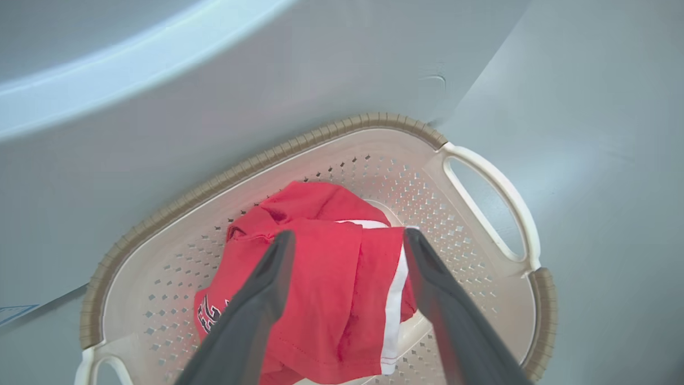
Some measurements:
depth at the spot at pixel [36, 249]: 7 inches
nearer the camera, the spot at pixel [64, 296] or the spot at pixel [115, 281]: The spot at pixel [115, 281]
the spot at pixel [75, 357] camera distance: 8 inches
